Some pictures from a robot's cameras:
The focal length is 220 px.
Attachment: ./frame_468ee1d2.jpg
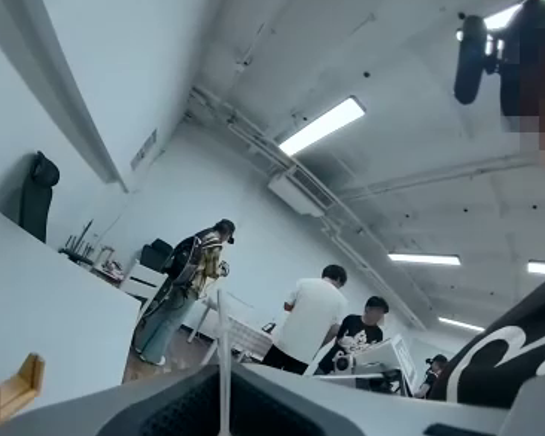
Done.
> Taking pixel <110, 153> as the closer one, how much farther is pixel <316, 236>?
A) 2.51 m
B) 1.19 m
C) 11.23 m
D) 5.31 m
A
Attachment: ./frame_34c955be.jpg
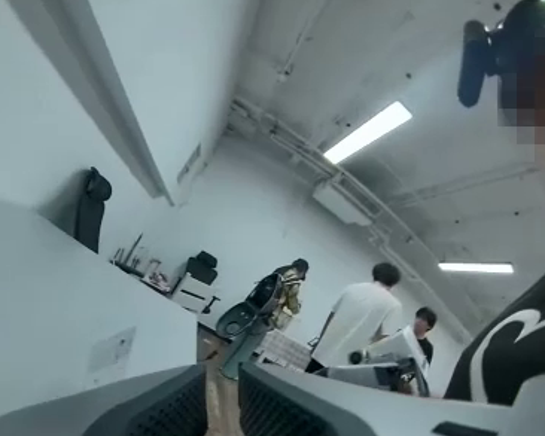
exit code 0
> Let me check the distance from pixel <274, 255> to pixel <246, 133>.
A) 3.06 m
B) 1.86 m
B
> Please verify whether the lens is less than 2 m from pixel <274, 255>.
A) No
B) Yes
A
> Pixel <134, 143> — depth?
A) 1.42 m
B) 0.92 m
A
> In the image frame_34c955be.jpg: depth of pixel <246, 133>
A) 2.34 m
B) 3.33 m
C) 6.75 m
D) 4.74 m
B
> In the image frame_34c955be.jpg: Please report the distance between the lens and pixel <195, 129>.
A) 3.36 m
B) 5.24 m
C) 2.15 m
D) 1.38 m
C
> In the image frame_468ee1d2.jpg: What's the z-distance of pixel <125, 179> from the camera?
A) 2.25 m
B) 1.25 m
A
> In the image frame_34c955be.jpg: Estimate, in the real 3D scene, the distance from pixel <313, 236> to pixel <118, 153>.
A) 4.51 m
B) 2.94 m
B
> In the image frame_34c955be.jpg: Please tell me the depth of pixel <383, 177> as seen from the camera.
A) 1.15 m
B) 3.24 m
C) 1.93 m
B
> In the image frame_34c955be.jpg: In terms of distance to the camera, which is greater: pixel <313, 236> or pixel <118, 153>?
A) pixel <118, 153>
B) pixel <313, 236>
B
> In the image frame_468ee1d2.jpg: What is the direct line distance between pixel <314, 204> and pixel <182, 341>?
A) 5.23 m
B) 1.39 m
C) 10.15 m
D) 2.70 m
D
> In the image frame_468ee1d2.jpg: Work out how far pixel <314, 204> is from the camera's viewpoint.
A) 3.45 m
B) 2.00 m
A
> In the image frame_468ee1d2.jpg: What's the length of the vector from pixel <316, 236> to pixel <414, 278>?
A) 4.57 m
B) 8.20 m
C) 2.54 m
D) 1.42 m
C
